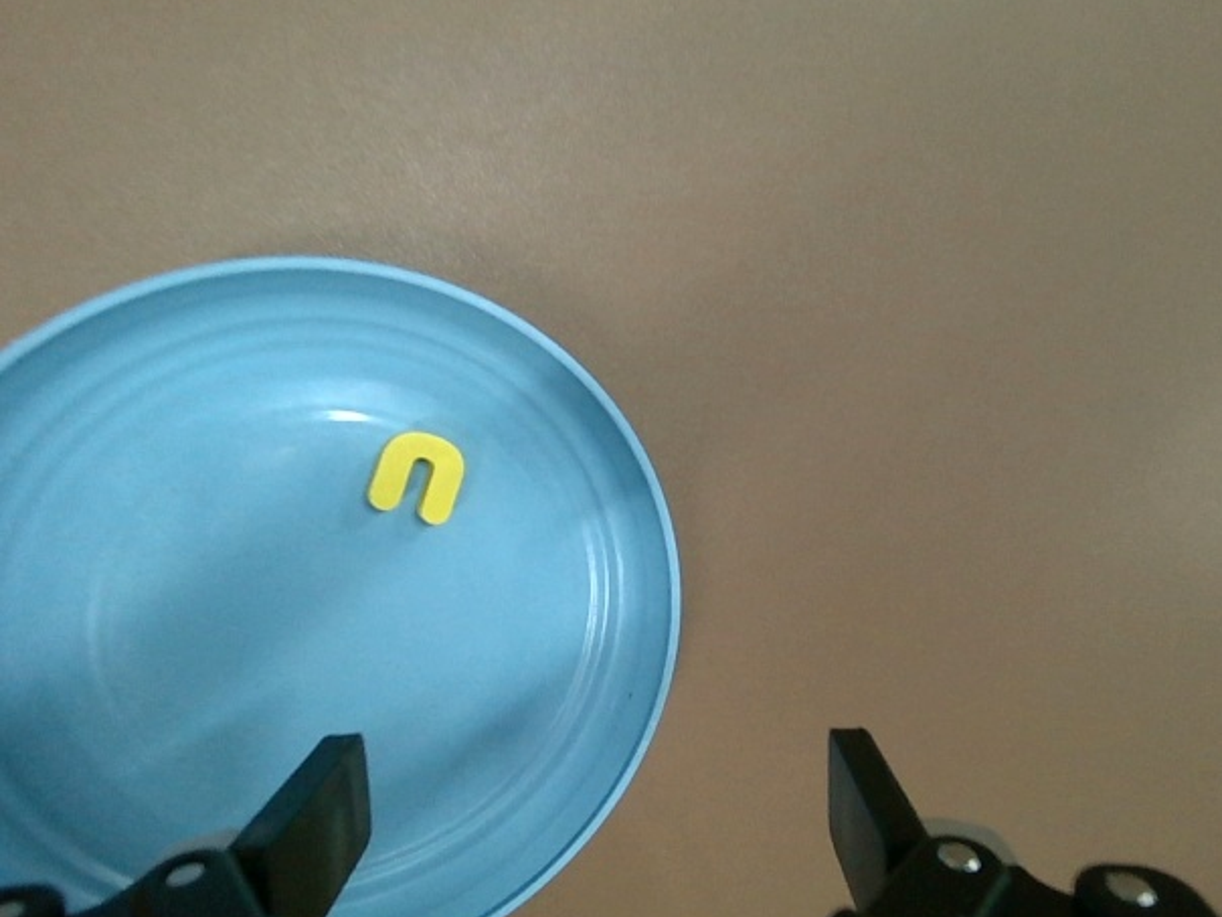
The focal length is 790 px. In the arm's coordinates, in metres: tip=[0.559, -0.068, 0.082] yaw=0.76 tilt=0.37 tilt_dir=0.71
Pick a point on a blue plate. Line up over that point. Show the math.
Blue plate: at (217, 606)
Where the gripper would land: (519, 623)
Offset right in the picture ~ -0.080 m
Offset up in the picture ~ 0.016 m
Picture right, in the arm's axes = (cos(yaw), sin(yaw)) = (cos(0.76), sin(0.76)) = (0.725, 0.689)
Picture up, in the arm's axes = (-sin(yaw), cos(yaw)) = (-0.689, 0.725)
Move = offset right * picture right + offset up * picture up = -0.080 * (0.725, 0.689) + 0.016 * (-0.689, 0.725) = (-0.069, -0.044) m
Goal = tip + move = (0.559, -0.068) + (-0.069, -0.044) = (0.490, -0.112) m
Distance to move = sqrt((-0.069)**2 + (-0.044)**2) = 0.082 m
Lined up before moving (within 0.02 m)? 0.082 >= 0.02, so no
